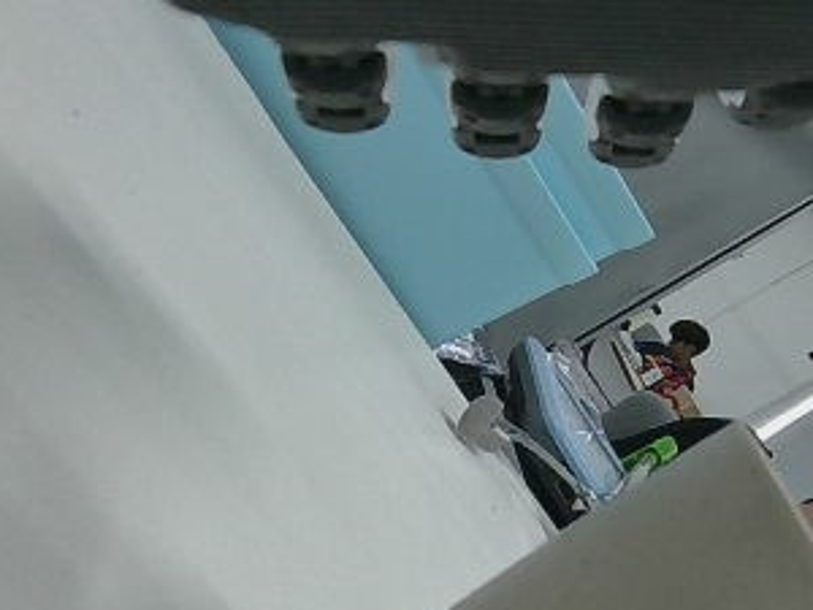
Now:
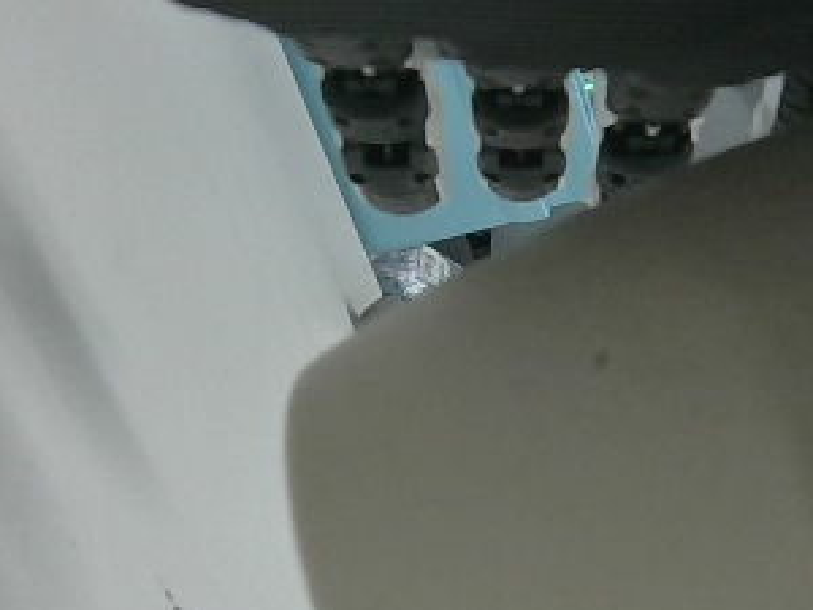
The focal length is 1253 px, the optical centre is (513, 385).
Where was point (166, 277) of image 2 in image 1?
[342, 481]
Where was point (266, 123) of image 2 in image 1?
[332, 267]
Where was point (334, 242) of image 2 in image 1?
[412, 356]
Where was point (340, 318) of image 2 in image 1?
[443, 432]
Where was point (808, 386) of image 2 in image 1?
out of view
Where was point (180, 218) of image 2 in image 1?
[326, 412]
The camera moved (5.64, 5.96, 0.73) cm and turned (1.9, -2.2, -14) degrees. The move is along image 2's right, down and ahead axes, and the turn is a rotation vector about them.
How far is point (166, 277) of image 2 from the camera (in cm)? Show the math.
Same point in image 1: (342, 481)
Lens distortion: small
With the camera's turn undone = (342, 481) rotated by (-1.9, 2.2, 14) degrees = (367, 484)
Shift in y = 484 - 277 = 207 px
Pixels from centre = 484 - 385 = 99 px
Depth = (focal length * move down - pixels from centre * move ahead) / shift = (1253 * 5.96 - 99 * 0.73) / 207 = (7467.88 - 72.27) / 207 = 7395.61 / 207 = 35.7 cm
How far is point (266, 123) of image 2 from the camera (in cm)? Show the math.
Same point in image 1: (332, 267)
Lens distortion: small
With the camera's turn undone = (332, 267) rotated by (-1.9, 2.2, 14) degrees = (409, 275)
Shift in y = 275 - 123 = 152 px
Pixels from centre = 275 - 385 = -110 px
Depth = (focal length * move down - pixels from centre * move ahead) / shift = (1253 * 5.96 - (-110) * 0.73) / 152 = (7467.88 - (-80.3)) / 152 = 7548.18 / 152 = 49.7 cm
